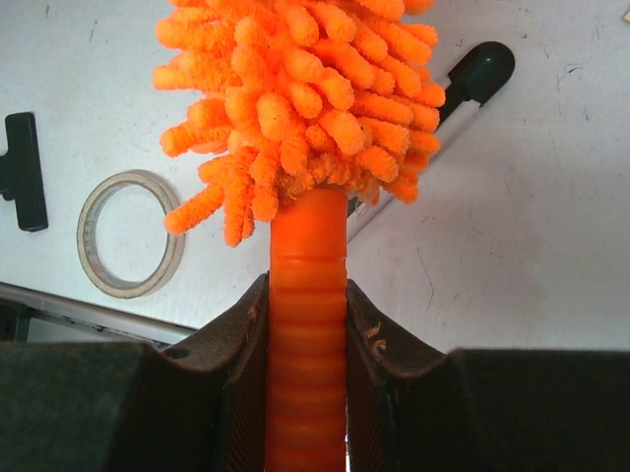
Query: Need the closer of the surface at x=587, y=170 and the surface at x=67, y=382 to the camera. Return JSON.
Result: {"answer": "surface at x=67, y=382"}
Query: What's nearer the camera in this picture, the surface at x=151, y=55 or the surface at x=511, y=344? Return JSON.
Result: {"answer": "surface at x=511, y=344"}
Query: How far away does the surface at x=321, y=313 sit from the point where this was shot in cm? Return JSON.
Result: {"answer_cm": 11.6}
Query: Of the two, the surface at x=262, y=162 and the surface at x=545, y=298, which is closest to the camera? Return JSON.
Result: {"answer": "surface at x=262, y=162"}
